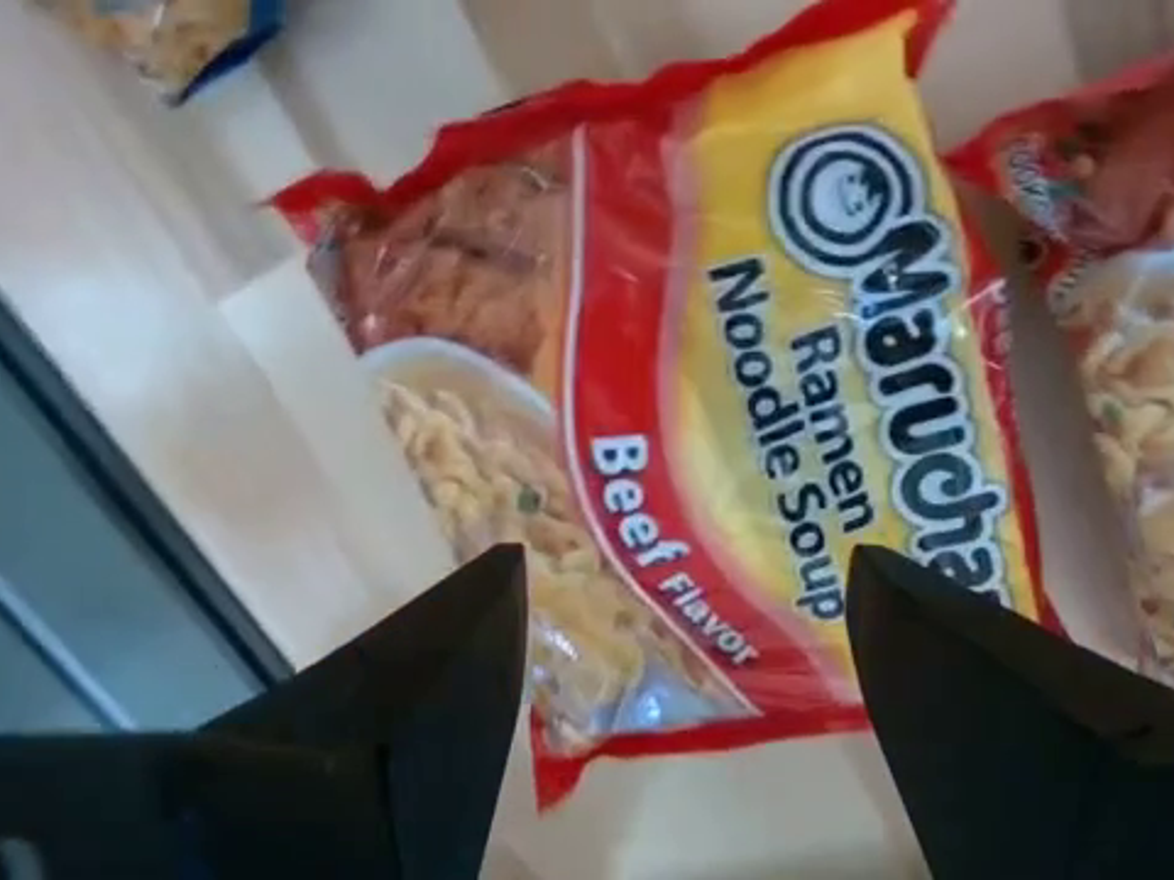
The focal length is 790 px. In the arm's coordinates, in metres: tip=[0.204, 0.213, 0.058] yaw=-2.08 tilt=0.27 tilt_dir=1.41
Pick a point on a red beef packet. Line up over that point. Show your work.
Red beef packet: at (732, 389)
Spot straight below the gripper: (716, 499)
Offset right in the picture ≈ 0.001 m
Offset up in the picture ≈ 0.019 m
Picture right, in the arm's axes = (cos(yaw), sin(yaw)) = (cos(-2.08), sin(-2.08)) = (-0.487, -0.873)
Picture up, in the arm's axes = (-sin(yaw), cos(yaw)) = (0.873, -0.487)
Move = offset right × picture right + offset up × picture up = 0.001 × (-0.487, -0.873) + 0.019 × (0.873, -0.487) = (0.016, -0.010) m
Goal = tip + move = (0.204, 0.213) + (0.016, -0.010) = (0.220, 0.203) m
Length of the move = √(0.016² + (-0.010)²) = 0.019 m
Lined up already (within 0.02 m)? 0.019 < 0.02, so yes
